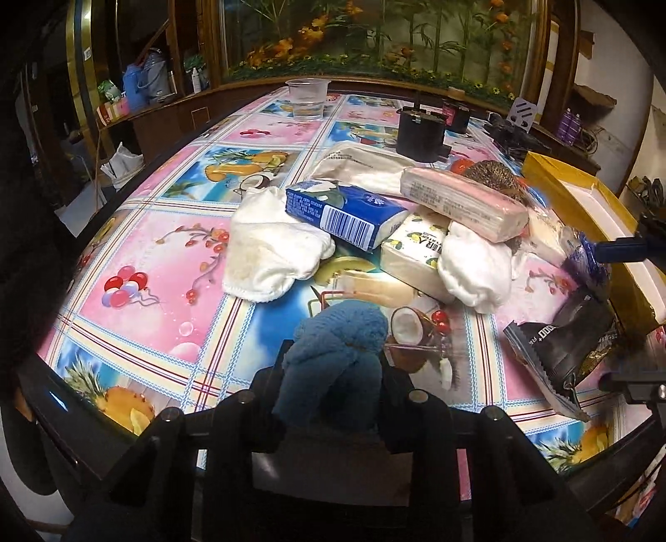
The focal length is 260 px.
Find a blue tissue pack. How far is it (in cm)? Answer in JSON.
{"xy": [361, 217], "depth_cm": 14.7}
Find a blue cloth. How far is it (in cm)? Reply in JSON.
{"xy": [331, 381], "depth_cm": 7.8}
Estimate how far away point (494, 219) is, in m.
0.11
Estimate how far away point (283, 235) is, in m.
0.15
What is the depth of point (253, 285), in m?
0.13
